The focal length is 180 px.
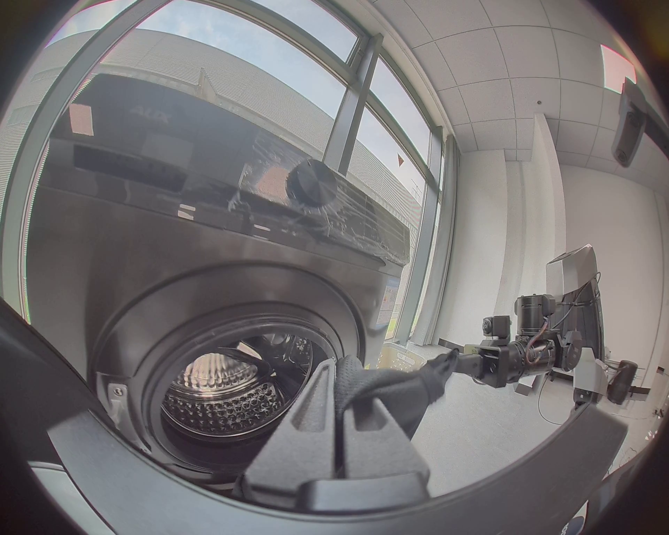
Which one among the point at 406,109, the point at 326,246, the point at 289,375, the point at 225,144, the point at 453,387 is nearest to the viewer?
the point at 225,144

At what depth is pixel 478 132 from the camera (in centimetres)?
149.4

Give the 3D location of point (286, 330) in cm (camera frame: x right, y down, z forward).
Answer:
(-5.9, 8.0, 22.0)

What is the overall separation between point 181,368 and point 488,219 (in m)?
2.68

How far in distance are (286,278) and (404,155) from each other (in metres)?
1.83

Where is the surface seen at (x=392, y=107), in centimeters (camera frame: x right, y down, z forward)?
(52.2, -142.3, 122.6)

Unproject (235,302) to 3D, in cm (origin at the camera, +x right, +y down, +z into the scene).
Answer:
(-10.4, 3.7, 17.5)

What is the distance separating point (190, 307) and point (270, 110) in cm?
103.8

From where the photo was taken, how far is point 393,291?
0.38 meters

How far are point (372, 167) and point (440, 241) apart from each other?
1.26 meters

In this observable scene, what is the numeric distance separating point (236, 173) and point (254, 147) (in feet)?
0.12

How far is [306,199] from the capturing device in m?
0.19

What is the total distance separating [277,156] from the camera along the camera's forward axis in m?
0.16

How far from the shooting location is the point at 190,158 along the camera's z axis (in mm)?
108

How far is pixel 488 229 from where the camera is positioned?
173.3 centimetres

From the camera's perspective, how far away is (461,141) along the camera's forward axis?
1.81 meters

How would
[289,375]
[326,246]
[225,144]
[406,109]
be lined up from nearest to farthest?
1. [225,144]
2. [326,246]
3. [289,375]
4. [406,109]

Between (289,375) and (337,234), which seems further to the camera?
(289,375)

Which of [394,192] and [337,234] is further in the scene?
[394,192]

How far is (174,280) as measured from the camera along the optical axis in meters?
0.13

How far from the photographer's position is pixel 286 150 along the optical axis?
17.0cm

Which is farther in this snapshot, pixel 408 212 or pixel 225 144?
pixel 408 212

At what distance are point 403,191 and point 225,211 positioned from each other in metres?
1.74
